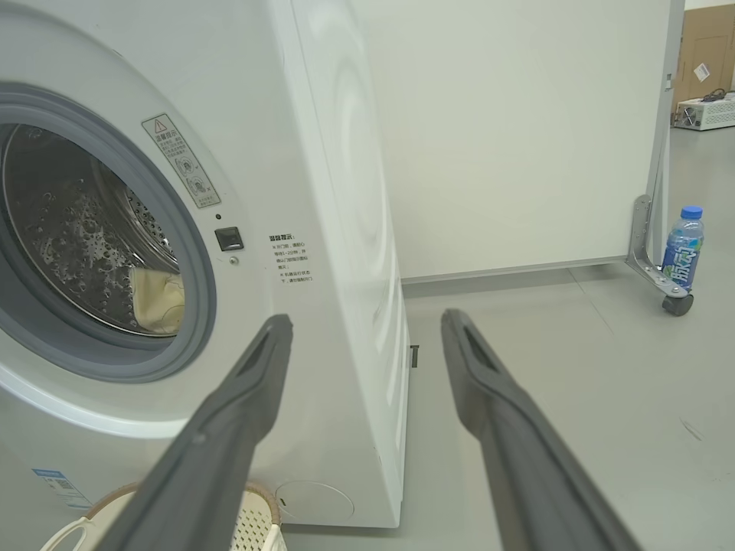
Tell me the distance from the camera to the spot at pixel (537, 209). In cm, please.

I'd say 89.3 cm.

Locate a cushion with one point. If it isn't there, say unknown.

unknown

Looking at this photo, what's the depth of the spot at pixel (344, 379)? In cm, please.

I'd say 39.2 cm.

I want to know how far the white partition near (514, 138) is from the camera. In cm, please. If it isn't there, say unknown.

Depth: 82.1 cm.

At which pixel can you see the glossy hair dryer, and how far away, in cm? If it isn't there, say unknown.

unknown

